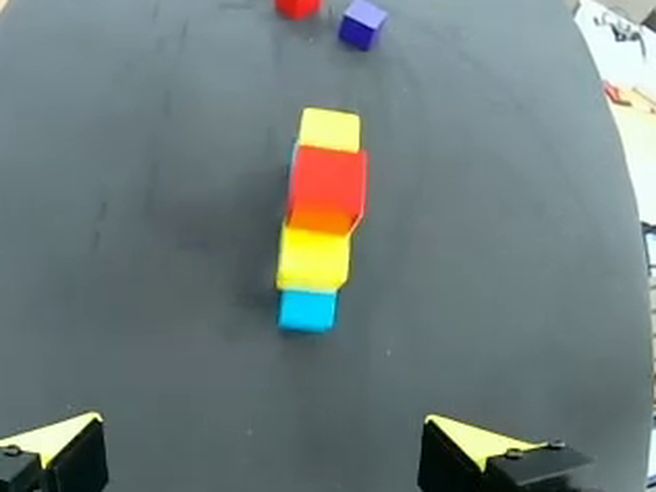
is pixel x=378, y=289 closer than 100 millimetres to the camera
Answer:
No
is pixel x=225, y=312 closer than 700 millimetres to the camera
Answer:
Yes
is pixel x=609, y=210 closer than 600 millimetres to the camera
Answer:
Yes
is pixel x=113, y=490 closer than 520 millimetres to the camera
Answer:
Yes
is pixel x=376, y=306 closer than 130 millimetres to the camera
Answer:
No
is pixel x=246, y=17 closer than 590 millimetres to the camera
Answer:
Yes
